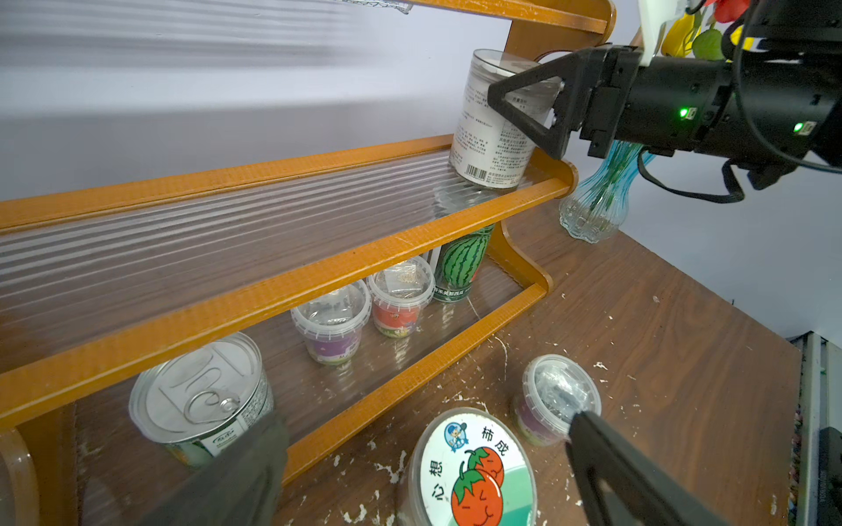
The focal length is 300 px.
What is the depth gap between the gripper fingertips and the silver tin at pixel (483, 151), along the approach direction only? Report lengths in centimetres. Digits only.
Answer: 23.1
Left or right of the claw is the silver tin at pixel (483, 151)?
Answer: right
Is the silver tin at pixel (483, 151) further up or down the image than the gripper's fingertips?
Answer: up
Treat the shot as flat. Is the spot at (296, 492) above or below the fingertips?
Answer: below
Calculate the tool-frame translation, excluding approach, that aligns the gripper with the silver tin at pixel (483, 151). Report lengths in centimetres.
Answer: right 5.6; up 4.7
